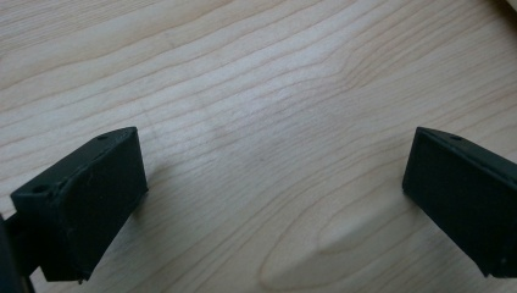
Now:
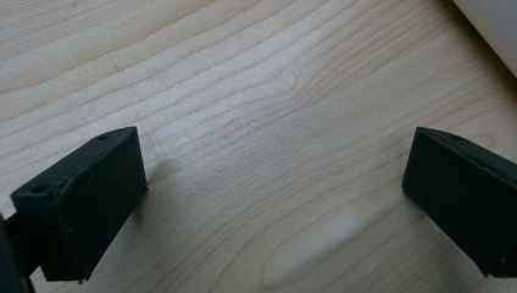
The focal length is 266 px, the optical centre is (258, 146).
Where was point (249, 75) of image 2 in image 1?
[300, 56]
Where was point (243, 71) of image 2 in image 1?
[294, 52]
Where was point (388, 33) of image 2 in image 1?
[433, 22]
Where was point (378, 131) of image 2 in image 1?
[426, 113]
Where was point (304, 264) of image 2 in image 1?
[358, 233]
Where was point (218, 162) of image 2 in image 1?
[274, 136]
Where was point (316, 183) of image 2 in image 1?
[367, 160]
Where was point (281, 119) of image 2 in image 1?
[332, 98]
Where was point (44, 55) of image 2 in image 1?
[104, 31]
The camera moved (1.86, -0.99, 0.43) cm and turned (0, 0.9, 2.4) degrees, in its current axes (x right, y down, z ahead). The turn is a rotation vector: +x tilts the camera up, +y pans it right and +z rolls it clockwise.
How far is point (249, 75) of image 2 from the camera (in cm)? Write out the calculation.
Match in image 1: (300, 56)
Lens distortion: small
Corrected for the turn = (300, 56) rotated by (0, -0.9, -2.4) degrees = (292, 55)
Disparity in x = 292 − 249 = 43 px
Pixels from centre = 292 − 258 = 34 px
Depth = (focal length × move right − pixels from centre × move ahead) ÷ disparity = (266 × 1.86 − 34 × 0.43) ÷ 43 = (494.76 − 14.62) ÷ 43 = 480.14 ÷ 43 = 11.2 cm
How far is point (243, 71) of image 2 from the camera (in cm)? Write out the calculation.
Match in image 1: (294, 52)
Lens distortion: small
Corrected for the turn = (294, 52) rotated by (0, -0.9, -2.4) degrees = (286, 51)
Disparity in x = 286 − 243 = 43 px
Pixels from centre = 286 − 258 = 28 px
Depth = (focal length × move right − pixels from centre × move ahead) ÷ disparity = (266 × 1.86 − 28 × 0.43) ÷ 43 = (494.76 − 12.04) ÷ 43 = 482.72 ÷ 43 = 11.2 cm
